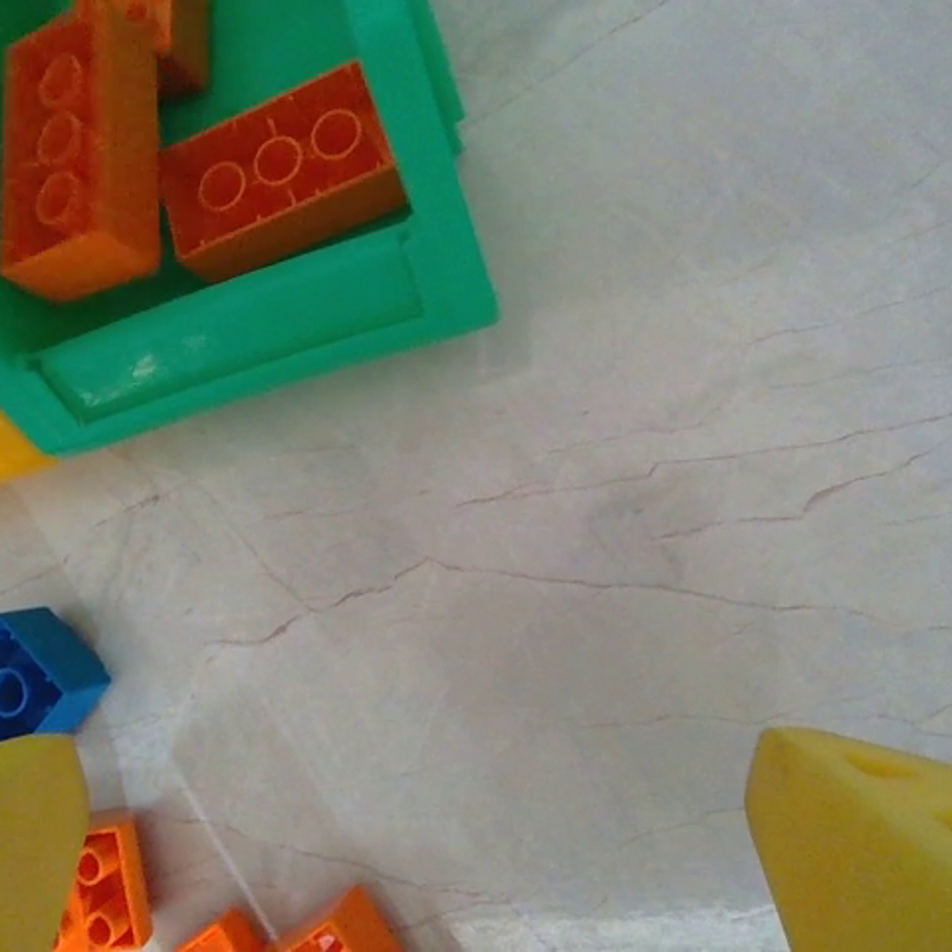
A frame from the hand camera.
Input: In the photo, does the blue brick at (x=28, y=679) need to be moved right or left to come in line with the stationary gripper?
(1) left
(2) right
Output: (2)
Input: Can you tell if your hand is to the left of the orange lego at (x=78, y=237)?
(1) Yes
(2) No
Output: (2)
Input: moving the gripper 20 centimetres forward: do the fingertips end up past the orange lego at (x=78, y=237)?
(1) Yes
(2) No
Output: (1)
Input: The blue brick at (x=28, y=679) won't move. To reach it, does the orange lego at (x=78, y=237) go up or down in the image?
(1) up
(2) down
Output: (2)
